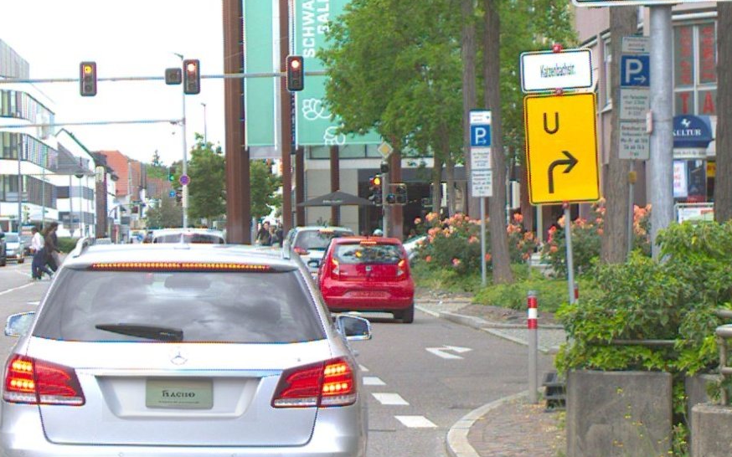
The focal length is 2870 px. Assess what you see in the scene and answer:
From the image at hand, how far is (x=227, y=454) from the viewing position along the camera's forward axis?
12956mm

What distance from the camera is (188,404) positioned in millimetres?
13065

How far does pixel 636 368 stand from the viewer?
17327 millimetres

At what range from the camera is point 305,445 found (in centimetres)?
1303

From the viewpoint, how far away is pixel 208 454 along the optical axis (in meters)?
13.0

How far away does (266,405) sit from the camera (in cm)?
1304

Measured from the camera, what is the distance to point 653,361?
17335mm

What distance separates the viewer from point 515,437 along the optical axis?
21.0m
